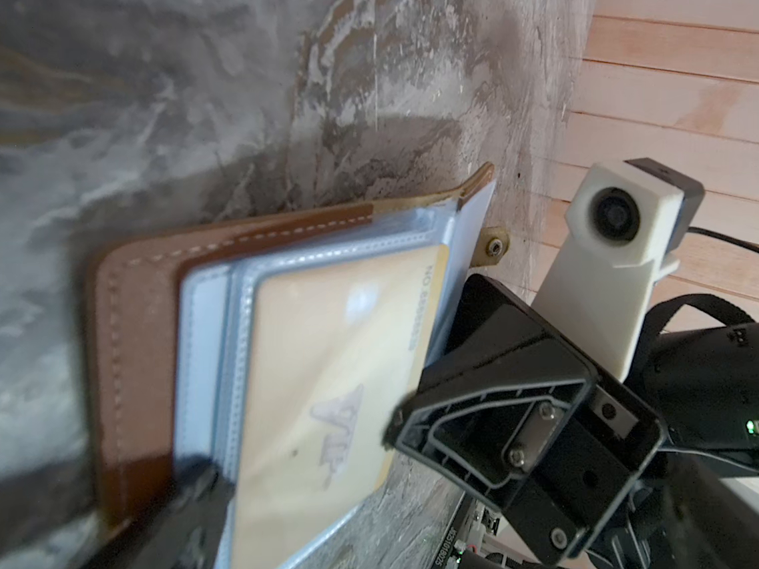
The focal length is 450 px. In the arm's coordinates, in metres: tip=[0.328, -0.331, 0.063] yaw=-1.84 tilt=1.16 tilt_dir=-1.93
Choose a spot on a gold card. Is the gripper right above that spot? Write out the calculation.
Gold card: pixel (344, 319)
Spot straight below the gripper: (297, 423)
Offset right in the image ≈ 0.014 m
Offset up in the image ≈ 0.020 m
Image right, in the arm's axes = (cos(yaw), sin(yaw)) = (cos(-1.84), sin(-1.84)) = (-0.266, -0.964)
Image up, in the arm's axes = (-sin(yaw), cos(yaw)) = (0.964, -0.266)
Move = offset right * image right + offset up * image up = 0.014 * (-0.266, -0.964) + 0.020 * (0.964, -0.266) = (0.016, -0.019) m
New position = tip + move = (0.328, -0.331) + (0.016, -0.019) = (0.344, -0.350) m
Distance to move = sqrt(0.016^2 + (-0.019)^2) = 0.025 m
Lined up (within 0.02 m)? 0.025 >= 0.02, so no
